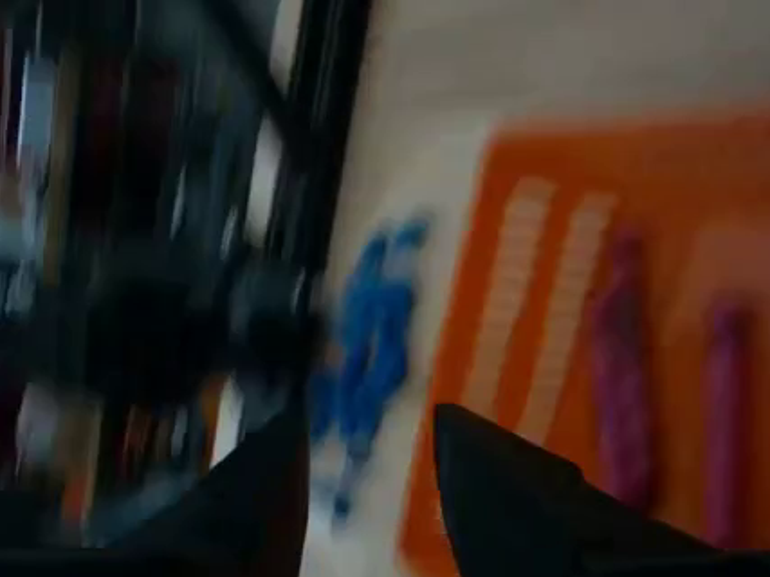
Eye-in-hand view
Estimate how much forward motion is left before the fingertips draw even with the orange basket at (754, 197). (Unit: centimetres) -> 5.3
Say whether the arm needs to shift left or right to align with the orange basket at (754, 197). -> right
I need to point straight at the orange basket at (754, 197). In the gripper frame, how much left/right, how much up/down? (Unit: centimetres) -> 9.8 right, then 3.7 up
